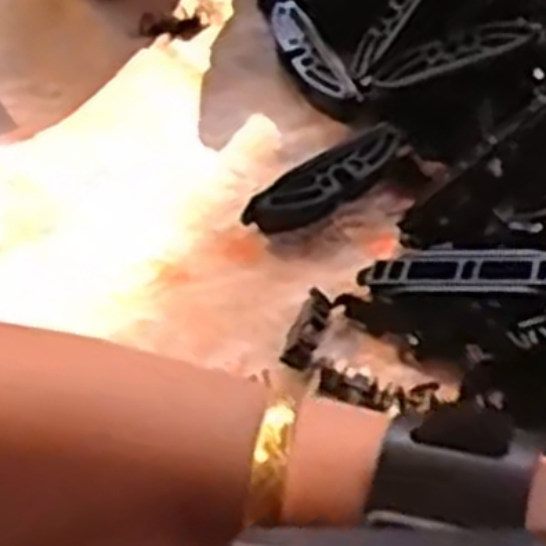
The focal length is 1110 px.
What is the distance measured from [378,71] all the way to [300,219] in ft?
0.278

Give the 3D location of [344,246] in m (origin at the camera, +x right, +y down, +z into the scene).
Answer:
(0.028, -0.011, 0.446)

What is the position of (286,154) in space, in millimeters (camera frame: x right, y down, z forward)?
(6, -52, 479)

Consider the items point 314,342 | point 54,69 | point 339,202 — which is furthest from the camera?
point 54,69

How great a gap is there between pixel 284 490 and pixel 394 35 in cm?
28.2

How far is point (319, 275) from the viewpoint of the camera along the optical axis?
434 millimetres

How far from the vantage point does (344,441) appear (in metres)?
0.281

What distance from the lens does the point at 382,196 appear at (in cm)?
46.7

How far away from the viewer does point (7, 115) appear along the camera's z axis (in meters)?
0.497

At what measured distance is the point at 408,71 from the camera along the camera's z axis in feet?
1.573

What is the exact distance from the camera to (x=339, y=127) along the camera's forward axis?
19.12 inches

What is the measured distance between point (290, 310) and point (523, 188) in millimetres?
98

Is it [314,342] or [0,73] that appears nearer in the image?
[314,342]

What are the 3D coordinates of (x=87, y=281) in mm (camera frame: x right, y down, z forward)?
(-73, 3, 432)

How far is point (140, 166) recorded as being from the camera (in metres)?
0.474

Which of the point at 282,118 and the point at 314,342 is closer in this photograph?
the point at 314,342

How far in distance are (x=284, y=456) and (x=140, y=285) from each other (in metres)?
0.166

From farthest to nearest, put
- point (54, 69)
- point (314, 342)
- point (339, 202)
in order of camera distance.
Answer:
point (54, 69), point (339, 202), point (314, 342)

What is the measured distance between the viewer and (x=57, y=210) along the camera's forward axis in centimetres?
46.0

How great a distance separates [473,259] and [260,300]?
0.081m

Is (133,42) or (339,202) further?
(133,42)

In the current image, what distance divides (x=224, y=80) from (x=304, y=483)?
0.277 m

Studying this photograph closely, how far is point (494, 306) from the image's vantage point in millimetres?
408
